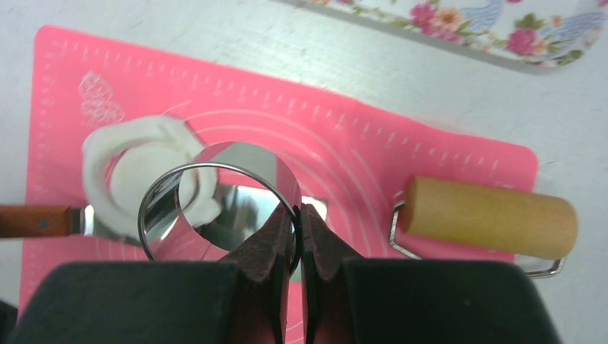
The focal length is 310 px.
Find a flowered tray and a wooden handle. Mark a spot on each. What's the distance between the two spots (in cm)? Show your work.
Flowered tray: pixel (541, 32), depth ~ 19.3 cm
Wooden handle: pixel (513, 221), depth ~ 18.0 cm
Offset in the image plane ~ 12.0 cm
Depth offset = 19.3 - 18.0 = 1.3 cm
Straight-line distance = sqrt(offset in the image plane**2 + depth offset**2) = sqrt(12.0**2 + 1.3**2) = 12.1 cm
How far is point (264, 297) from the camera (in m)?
0.058
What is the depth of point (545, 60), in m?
0.189
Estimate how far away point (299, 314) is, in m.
0.252
